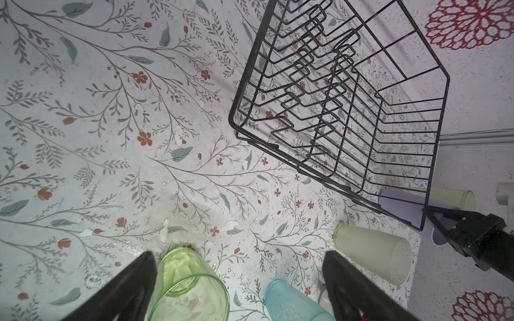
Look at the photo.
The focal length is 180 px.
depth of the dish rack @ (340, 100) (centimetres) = 42.0
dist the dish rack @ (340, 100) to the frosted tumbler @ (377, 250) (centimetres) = 29.8
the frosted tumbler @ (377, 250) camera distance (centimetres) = 32.4
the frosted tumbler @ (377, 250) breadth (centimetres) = 7.3
